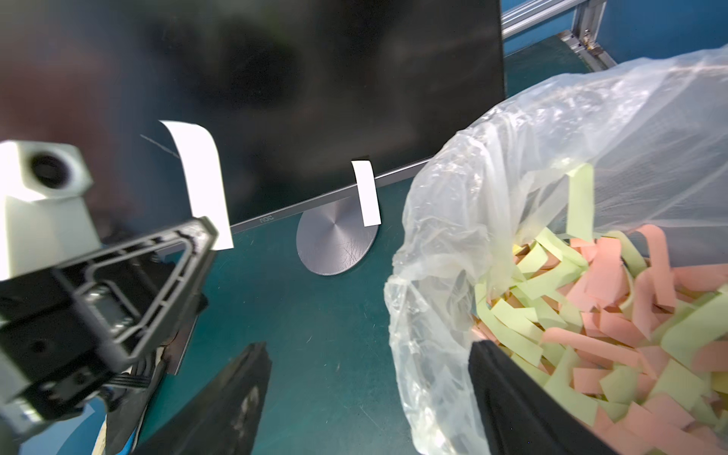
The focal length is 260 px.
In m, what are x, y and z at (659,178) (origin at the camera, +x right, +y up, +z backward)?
(0.222, 0.026, -0.190)

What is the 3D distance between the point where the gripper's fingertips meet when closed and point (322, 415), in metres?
0.40

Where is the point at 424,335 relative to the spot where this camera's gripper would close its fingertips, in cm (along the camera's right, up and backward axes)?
(3.3, -0.9, -4.2)

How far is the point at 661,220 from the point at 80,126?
541mm

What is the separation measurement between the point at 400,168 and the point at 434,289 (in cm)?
15.8

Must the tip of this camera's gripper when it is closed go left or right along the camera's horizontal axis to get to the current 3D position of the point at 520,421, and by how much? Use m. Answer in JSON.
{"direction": "right", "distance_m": 0.039}

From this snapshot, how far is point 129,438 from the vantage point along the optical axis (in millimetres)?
531

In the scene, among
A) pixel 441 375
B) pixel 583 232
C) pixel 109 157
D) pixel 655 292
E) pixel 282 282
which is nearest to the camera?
pixel 441 375

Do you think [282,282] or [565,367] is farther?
[282,282]

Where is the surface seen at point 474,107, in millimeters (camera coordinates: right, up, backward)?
(103, 94, -236)

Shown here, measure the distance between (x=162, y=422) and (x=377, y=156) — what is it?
0.69m

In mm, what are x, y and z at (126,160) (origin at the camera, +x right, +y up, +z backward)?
(-263, 58, -282)

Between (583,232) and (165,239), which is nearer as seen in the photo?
(165,239)

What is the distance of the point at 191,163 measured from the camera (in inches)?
6.15

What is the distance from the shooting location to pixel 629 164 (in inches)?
7.48

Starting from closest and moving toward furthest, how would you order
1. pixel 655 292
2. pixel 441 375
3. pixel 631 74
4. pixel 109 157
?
pixel 441 375 → pixel 631 74 → pixel 655 292 → pixel 109 157

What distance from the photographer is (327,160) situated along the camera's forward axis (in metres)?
0.28

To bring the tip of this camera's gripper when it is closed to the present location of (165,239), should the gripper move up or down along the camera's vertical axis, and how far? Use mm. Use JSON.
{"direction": "up", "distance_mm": 37}

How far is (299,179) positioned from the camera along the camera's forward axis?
301 millimetres

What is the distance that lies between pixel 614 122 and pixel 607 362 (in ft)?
0.62

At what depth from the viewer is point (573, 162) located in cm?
19.0

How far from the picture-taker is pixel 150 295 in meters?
0.16

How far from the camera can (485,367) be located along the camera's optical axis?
0.268 feet

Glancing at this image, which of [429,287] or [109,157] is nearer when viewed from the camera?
[429,287]

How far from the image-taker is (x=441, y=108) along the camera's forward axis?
237 millimetres

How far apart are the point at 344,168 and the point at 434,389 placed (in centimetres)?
21.5
